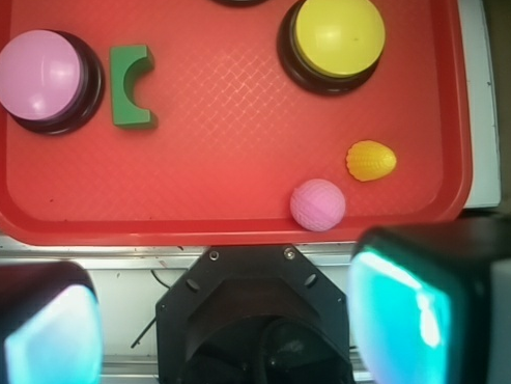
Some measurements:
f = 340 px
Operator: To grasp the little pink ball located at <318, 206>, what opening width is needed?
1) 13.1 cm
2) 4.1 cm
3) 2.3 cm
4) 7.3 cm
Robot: 2) 4.1 cm
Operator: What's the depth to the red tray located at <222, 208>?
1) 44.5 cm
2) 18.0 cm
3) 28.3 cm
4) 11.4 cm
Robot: 3) 28.3 cm
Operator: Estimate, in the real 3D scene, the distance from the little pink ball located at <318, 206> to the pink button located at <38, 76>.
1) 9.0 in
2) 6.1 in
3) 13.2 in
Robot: 1) 9.0 in
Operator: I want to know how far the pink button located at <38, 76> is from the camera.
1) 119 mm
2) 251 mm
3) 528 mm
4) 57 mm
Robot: 2) 251 mm
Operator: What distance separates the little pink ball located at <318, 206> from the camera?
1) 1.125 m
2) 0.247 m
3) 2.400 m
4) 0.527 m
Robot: 2) 0.247 m
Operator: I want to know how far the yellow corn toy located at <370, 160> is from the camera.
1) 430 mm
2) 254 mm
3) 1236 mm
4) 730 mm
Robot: 2) 254 mm
